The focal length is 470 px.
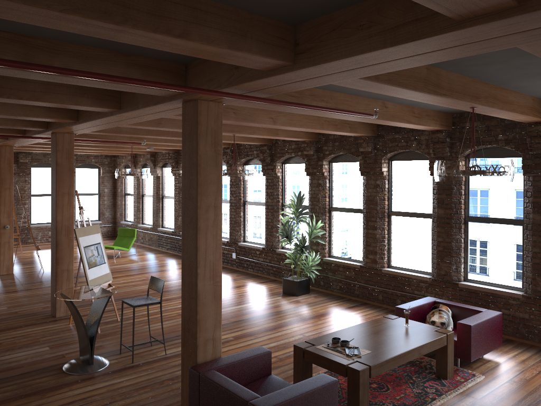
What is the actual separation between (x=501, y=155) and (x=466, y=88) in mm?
2814

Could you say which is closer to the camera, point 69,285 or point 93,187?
point 69,285

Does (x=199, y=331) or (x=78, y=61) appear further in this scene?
(x=199, y=331)

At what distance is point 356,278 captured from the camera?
9.04 metres

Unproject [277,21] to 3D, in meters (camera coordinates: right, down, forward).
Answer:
(0.04, -1.06, 3.11)

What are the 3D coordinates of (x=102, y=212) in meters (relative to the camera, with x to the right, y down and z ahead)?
(-6.32, 1.18, 17.63)

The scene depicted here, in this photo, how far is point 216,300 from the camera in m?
4.58

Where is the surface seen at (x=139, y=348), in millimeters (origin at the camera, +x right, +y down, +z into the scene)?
(-1796, 2289, 6427)

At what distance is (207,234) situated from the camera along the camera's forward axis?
450 centimetres

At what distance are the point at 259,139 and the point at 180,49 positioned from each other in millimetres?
7722

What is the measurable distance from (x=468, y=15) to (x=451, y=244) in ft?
19.6

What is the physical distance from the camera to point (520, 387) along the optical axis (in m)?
5.27

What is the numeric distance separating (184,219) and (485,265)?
5092 millimetres

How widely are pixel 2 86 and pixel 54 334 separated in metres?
3.99

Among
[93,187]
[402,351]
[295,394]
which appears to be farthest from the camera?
[93,187]

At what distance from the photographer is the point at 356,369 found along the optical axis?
4.39 metres

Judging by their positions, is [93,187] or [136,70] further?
[93,187]

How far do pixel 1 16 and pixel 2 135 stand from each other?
6549 mm

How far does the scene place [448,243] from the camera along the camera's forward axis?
7593 millimetres

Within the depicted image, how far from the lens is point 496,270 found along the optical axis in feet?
23.6

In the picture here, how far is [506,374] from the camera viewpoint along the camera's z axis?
5.63 m

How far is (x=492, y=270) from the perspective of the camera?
7.24m

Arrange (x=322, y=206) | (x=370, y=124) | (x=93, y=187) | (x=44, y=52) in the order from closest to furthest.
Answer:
(x=44, y=52) < (x=370, y=124) < (x=322, y=206) < (x=93, y=187)
